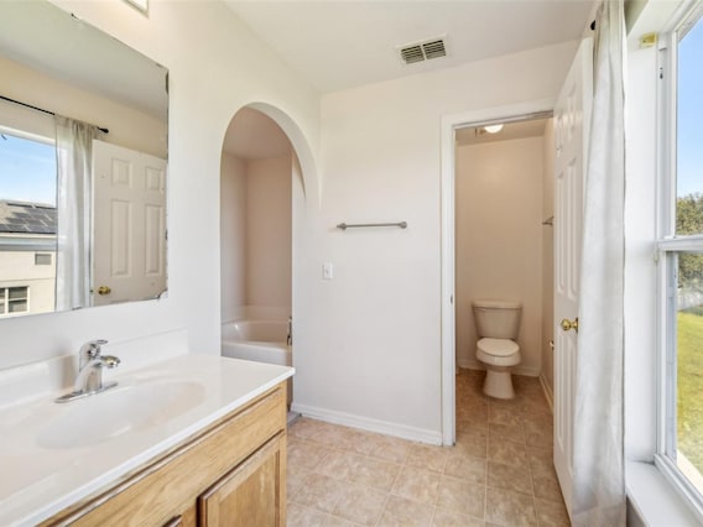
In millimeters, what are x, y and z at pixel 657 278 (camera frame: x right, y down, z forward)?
(1112, 56, 1109)

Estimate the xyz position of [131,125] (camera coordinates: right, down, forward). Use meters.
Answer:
(-0.79, -0.50, 1.20)

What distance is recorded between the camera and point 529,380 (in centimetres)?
298

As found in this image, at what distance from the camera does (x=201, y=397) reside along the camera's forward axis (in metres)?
0.95

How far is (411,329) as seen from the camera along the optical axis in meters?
2.11

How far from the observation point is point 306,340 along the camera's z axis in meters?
2.41

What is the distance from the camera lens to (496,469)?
1.75 meters

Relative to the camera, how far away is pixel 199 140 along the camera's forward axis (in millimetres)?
1413

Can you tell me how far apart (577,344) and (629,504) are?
1.77 ft

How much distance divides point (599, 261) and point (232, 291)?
10.8 ft

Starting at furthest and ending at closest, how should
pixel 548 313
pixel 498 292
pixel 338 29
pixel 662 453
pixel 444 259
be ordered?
1. pixel 498 292
2. pixel 548 313
3. pixel 444 259
4. pixel 338 29
5. pixel 662 453

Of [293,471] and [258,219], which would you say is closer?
[293,471]

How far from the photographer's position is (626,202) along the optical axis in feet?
3.74

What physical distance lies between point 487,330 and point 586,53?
7.83 feet

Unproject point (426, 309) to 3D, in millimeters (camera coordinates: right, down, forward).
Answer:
(492, 301, 2060)

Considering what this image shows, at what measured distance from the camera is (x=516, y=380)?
9.81 feet

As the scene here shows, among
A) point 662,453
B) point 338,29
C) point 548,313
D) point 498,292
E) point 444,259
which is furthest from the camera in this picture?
point 498,292

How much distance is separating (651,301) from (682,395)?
322 mm

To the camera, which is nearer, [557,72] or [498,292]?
[557,72]

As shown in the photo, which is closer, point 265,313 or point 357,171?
point 357,171

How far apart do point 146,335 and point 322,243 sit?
52.2 inches

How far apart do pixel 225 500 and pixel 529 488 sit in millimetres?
1526

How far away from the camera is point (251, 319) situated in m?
3.55
